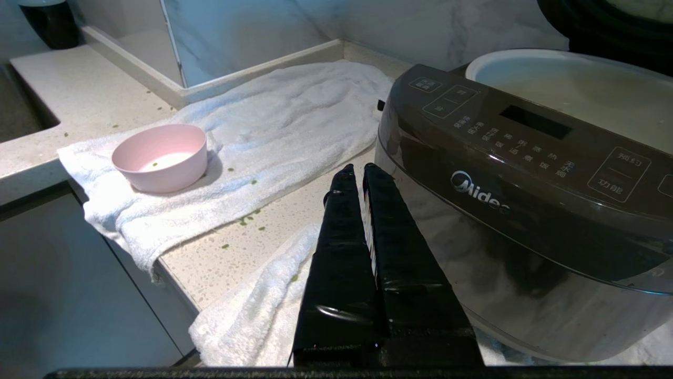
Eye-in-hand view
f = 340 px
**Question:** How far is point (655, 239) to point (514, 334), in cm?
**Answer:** 12.4

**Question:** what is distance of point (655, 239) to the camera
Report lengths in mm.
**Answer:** 171

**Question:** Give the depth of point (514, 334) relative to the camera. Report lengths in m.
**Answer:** 0.256

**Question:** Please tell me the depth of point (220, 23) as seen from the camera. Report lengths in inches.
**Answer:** 22.5

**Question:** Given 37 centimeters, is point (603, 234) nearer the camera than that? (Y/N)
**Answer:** Y.

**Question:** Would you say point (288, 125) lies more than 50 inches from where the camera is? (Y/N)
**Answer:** N.

